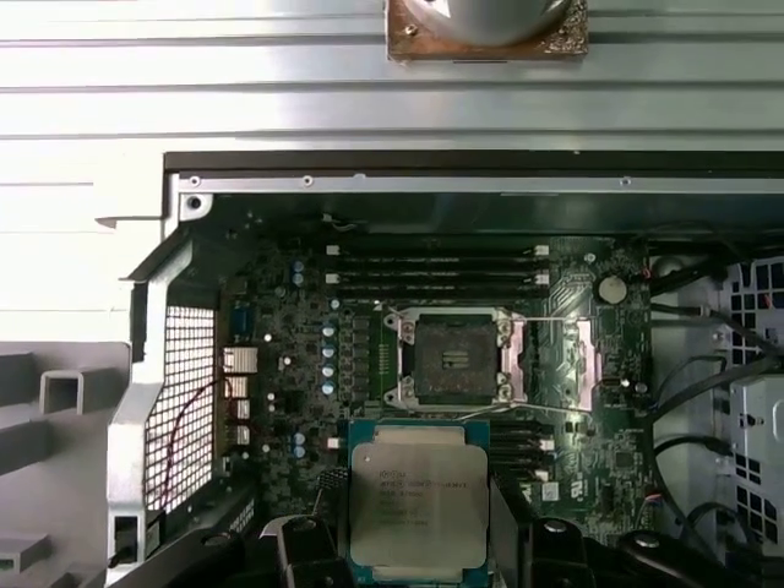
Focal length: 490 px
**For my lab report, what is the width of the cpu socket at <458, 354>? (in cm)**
Approximately 8.5 cm

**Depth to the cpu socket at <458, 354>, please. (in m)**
Approximately 0.352 m

